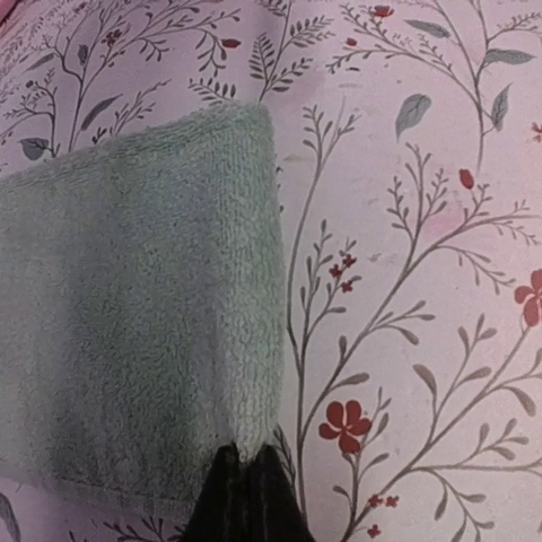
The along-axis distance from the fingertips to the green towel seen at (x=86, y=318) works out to 4.9 cm.
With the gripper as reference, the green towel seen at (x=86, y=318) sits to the left.
